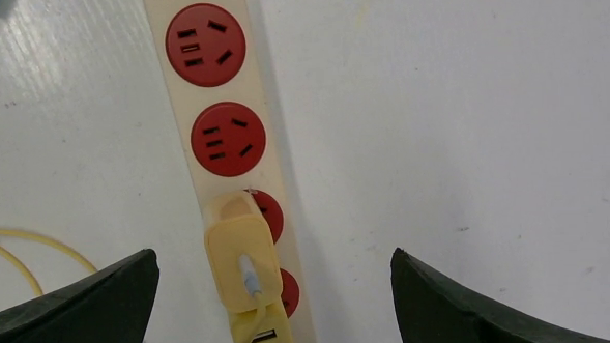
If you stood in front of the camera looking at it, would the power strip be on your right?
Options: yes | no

yes

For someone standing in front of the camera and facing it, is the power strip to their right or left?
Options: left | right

right

